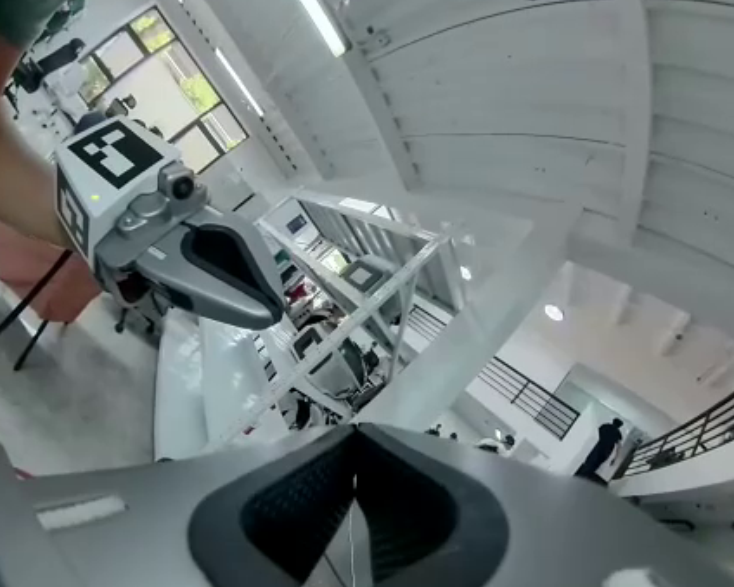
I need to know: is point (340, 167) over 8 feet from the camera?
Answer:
yes
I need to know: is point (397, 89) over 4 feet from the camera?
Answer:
yes
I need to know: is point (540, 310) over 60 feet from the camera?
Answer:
no
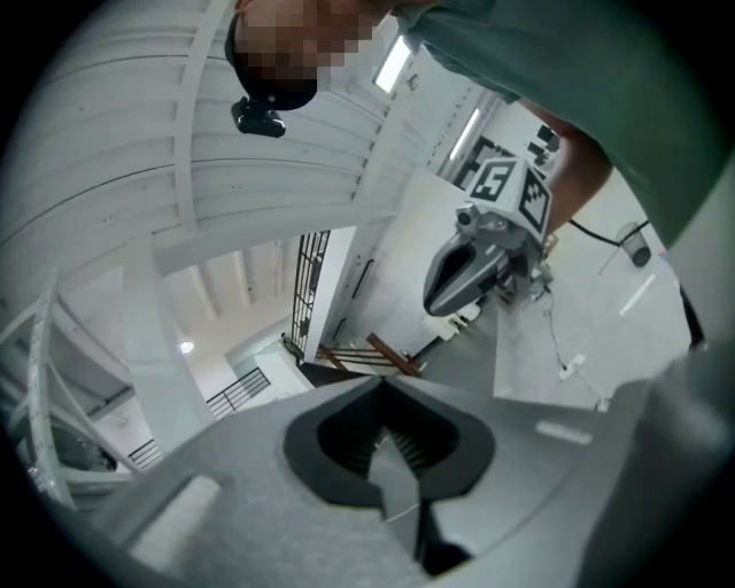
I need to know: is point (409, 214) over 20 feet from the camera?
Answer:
no
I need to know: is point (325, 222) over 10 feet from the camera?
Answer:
no
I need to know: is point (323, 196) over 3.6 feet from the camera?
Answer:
yes
